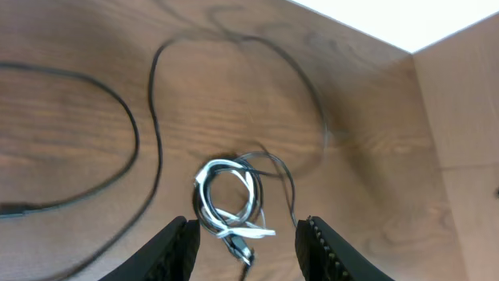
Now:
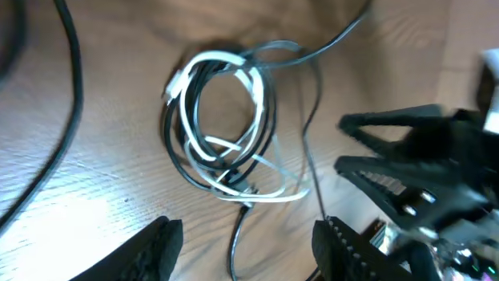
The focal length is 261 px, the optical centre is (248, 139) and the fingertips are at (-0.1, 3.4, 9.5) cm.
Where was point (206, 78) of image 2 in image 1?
[214, 173]
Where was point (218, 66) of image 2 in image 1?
[222, 167]
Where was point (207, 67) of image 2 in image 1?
[215, 167]
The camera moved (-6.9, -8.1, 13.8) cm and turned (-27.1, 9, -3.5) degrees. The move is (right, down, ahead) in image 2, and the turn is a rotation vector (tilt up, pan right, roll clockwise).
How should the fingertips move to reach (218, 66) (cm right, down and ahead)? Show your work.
Same point in image 1: (222, 167)
Lens distortion: small
Without the rotation = (222, 167) rotated by (27.1, -9, 3.5) degrees = (178, 34)
Shift in x = 178 - 218 = -40 px
Pixels from centre = 178 - 248 = -70 px
Depth = (focal length * move right - pixels from centre * move ahead) / shift = (261 * (-6.9) - (-70) * 13.8) / (-40) = (-1800.9 - (-966)) / (-40) = -834.9 / (-40) = 20.9 cm
Right of the camera = (x - centre x) * depth / focal length = (218 - 248) * 20.9 / 261 = -2.4 cm
Down from the camera = (y - centre y) * depth / focal length = (66 - 139) * 20.9 / 261 = -5.8 cm
Offset = (right, down, depth) - fingertips = (-2.4, -5.8, 20.9) - (-0.1, 3.4, 9.5) = (-2.3, -9.2, 11.4) cm
Is that point where the fingertips would close? no
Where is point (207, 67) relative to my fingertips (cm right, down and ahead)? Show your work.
Same point in image 1: (215, 167)
Lens distortion: small
Without the rotation = (215, 167) rotated by (27.1, -9, 3.5) degrees = (170, 34)
Shift in x = 170 - 207 = -37 px
Pixels from centre = 170 - 248 = -78 px
Depth = (focal length * move right - pixels from centre * move ahead) / shift = (261 * (-6.9) - (-78) * 13.8) / (-37) = (-1800.9 - (-1076.4)) / (-37) = -724.5 / (-37) = 19.6 cm
Right of the camera = (x - centre x) * depth / focal length = (207 - 248) * 19.6 / 261 = -3.1 cm
Down from the camera = (y - centre y) * depth / focal length = (67 - 139) * 19.6 / 261 = -5.4 cm
Offset = (right, down, depth) - fingertips = (-3.1, -5.4, 19.6) - (-0.1, 3.4, 9.5) = (-3.0, -8.8, 10.1) cm
Is that point where the fingertips would close? no
